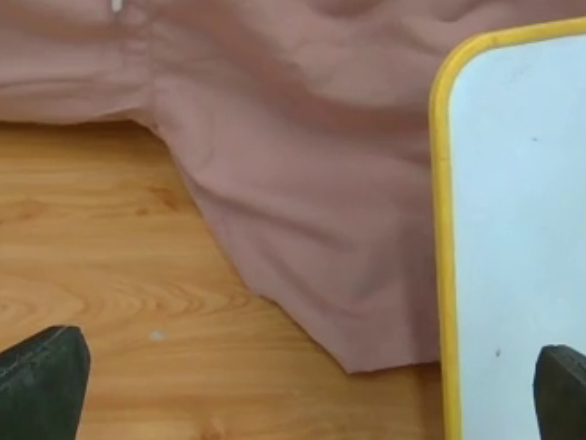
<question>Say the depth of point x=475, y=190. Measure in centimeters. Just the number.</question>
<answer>30.4</answer>
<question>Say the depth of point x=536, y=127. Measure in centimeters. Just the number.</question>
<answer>30.6</answer>
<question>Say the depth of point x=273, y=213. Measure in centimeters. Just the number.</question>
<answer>49.7</answer>
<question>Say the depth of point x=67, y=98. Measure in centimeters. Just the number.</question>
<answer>49.7</answer>
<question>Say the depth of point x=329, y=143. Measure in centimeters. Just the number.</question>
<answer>49.6</answer>
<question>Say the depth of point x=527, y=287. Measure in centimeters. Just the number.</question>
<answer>32.6</answer>
